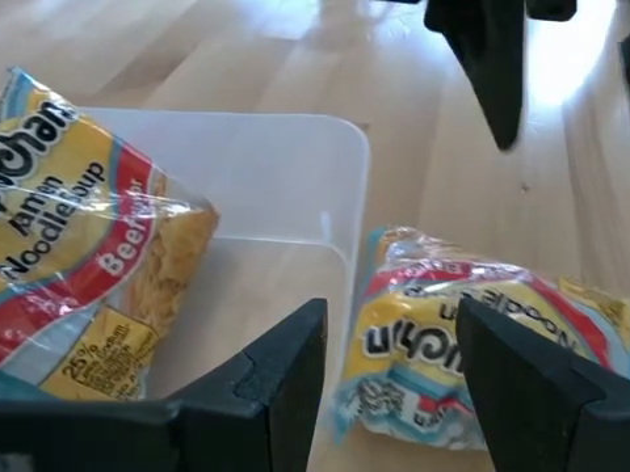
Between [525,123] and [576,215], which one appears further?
[525,123]

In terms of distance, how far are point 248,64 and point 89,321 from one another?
293 mm

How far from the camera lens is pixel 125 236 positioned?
17.3cm

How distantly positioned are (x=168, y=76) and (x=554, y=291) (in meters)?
0.35

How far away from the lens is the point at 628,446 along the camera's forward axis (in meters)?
0.05

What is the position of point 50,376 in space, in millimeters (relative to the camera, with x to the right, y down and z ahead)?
(-91, 49, 154)

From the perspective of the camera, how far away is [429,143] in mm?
301

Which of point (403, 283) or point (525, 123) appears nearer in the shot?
point (403, 283)

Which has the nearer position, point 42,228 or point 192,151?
point 42,228

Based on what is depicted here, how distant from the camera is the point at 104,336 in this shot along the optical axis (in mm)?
166

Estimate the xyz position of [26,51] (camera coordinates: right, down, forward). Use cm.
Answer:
(-27.5, -17.7, 43.2)

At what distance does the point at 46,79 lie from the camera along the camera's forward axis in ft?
1.30

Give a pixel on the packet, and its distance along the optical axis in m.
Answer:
[429,311], 0.154 m

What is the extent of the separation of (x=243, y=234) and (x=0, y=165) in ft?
0.41

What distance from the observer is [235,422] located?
48mm

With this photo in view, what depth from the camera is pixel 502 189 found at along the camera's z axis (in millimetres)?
267

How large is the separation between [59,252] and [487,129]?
278mm

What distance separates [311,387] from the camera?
8.4cm
